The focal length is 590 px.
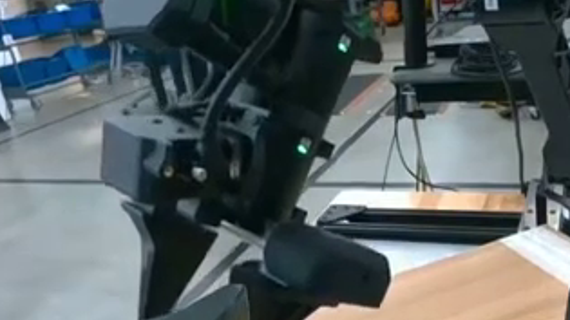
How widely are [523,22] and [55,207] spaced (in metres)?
3.70

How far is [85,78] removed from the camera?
642.3cm

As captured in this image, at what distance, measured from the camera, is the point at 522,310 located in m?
0.38

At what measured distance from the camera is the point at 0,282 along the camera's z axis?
2.94 metres

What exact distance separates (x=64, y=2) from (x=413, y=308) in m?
6.52

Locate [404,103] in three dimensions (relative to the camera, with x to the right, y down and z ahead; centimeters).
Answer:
(25.7, -11.8, 124.0)

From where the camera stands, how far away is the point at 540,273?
1.351 feet

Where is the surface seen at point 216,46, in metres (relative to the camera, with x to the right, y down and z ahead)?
(-0.029, -0.050, 0.272)

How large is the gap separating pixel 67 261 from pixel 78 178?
4.366ft

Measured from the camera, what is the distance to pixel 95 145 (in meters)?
4.95

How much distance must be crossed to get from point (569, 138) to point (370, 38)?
381 millimetres

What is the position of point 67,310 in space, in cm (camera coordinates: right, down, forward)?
(-92.3, 65.0, 259.7)

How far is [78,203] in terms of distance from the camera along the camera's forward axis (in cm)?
380.8

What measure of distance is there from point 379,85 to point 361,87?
0.16 m

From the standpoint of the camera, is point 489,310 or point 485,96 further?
point 485,96

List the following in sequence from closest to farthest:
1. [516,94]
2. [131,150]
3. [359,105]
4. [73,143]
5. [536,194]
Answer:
1. [131,150]
2. [536,194]
3. [516,94]
4. [359,105]
5. [73,143]

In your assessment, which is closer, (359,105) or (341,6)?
(341,6)

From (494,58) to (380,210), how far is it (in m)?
0.42

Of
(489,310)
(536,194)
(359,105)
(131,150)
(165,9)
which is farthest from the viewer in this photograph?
(359,105)

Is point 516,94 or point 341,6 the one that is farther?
point 516,94

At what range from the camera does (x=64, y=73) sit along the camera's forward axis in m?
6.33

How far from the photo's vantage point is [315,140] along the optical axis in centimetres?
31.3

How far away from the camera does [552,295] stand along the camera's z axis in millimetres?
384
